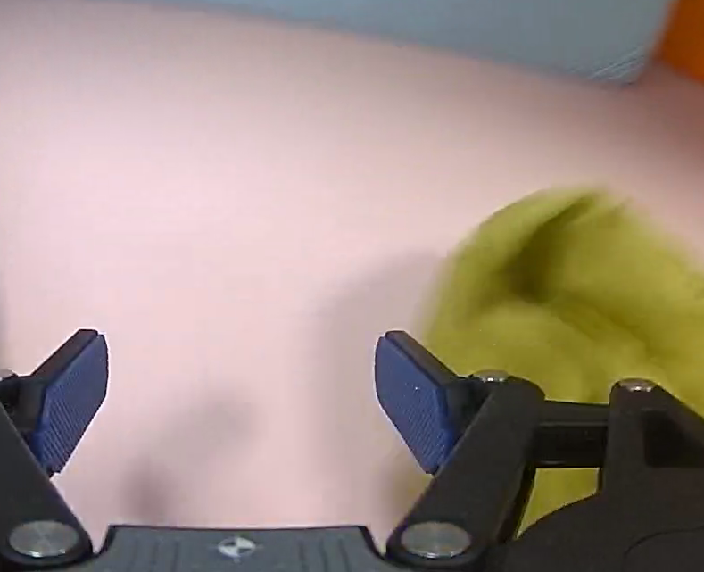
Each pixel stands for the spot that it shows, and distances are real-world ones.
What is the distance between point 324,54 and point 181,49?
67 mm

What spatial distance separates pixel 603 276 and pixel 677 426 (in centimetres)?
12.4

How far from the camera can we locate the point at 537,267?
20.9 centimetres

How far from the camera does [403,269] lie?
9.40 inches

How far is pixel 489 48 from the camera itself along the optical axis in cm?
30.9

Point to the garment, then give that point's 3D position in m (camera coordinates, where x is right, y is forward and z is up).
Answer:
(683, 371), at (0.110, 0.200, -0.031)

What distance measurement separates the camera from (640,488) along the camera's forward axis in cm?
7.3

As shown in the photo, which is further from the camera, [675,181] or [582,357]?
[675,181]

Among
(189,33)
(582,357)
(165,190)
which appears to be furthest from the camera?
(189,33)

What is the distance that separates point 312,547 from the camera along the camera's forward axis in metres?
0.065

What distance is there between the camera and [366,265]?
0.781 ft

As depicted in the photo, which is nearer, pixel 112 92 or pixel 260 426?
pixel 260 426

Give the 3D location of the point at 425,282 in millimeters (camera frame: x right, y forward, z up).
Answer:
(26, 238, 1)

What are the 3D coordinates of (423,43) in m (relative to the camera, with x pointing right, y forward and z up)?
(0.037, 0.307, 0.115)

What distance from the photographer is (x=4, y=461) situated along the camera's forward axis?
7.3 cm

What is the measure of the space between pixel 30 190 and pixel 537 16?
0.242 m

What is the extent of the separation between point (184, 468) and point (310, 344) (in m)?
0.058

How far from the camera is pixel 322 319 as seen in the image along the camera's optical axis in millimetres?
225
